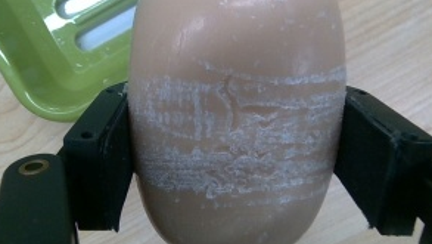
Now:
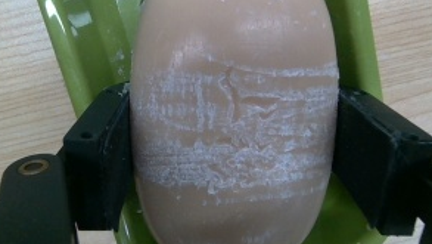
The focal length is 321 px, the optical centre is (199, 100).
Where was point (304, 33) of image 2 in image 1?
moved
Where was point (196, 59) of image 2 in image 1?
moved
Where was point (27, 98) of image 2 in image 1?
out of view
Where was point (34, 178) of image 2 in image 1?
on the gripper
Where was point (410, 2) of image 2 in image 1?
out of view
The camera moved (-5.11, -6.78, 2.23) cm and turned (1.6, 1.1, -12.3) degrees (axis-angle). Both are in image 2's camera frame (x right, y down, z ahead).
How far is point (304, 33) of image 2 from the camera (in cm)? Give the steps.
Same point in image 1: it moved, so can't triangulate
Depth ~ 6.6 cm
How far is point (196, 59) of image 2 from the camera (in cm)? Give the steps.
Same point in image 1: it moved, so can't triangulate
Depth ~ 6.3 cm
